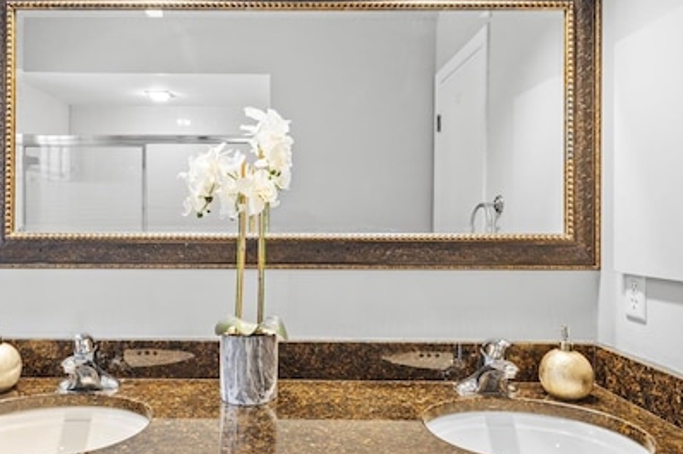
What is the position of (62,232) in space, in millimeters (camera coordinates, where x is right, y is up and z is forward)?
(-778, -14, 1629)

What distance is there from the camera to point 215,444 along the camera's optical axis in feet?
3.78

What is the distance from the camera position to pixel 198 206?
140cm

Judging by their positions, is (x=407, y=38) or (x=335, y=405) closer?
(x=335, y=405)

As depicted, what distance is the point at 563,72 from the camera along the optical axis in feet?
5.68

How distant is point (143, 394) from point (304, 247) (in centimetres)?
57

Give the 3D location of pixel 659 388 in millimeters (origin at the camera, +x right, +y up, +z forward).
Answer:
(706, -360, 1431)

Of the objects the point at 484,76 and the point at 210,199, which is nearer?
the point at 210,199

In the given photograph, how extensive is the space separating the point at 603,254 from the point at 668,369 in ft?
1.22

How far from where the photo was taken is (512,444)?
1.49 m

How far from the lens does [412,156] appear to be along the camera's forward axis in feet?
5.58

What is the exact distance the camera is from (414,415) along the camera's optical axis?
4.54 ft

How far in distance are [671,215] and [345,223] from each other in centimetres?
77

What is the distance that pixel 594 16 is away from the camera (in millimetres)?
1732

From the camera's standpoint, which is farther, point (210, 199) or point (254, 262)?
point (254, 262)

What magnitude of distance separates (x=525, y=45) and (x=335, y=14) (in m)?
0.53

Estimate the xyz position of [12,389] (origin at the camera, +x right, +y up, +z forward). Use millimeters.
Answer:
(-839, -417, 1484)

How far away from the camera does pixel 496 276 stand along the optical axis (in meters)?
1.73

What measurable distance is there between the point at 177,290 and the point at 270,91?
61 centimetres

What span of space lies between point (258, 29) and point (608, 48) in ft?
3.12

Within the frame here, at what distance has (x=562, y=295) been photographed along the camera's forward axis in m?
1.75
